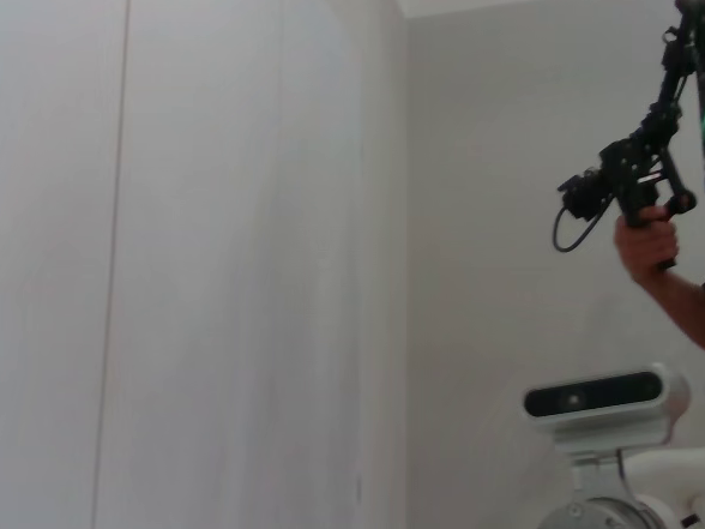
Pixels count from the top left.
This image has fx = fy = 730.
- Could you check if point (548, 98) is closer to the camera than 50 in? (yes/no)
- no
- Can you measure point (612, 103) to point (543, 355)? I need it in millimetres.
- Best guess: 597 mm.
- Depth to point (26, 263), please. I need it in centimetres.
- 57 cm or so.
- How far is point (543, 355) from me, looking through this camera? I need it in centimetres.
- About 162 cm from the camera.
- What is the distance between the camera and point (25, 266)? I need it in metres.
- Estimated at 0.56 m.
